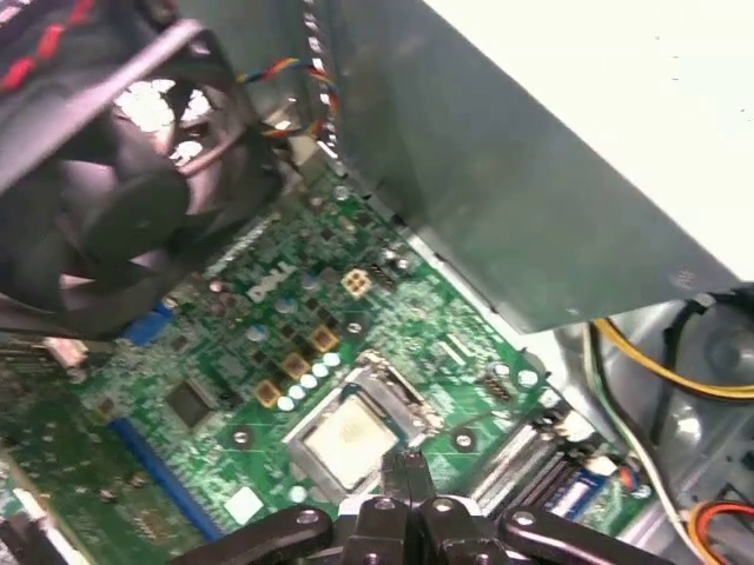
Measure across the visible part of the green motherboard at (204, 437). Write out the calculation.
Actual size ≈ 18.4 cm
Endpoints: (57, 519), (462, 297)
Size in the image = √((462 − 57)² + (519 − 297)²) = 462 px
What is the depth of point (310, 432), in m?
0.22
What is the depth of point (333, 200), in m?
0.24
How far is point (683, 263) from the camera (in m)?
0.10
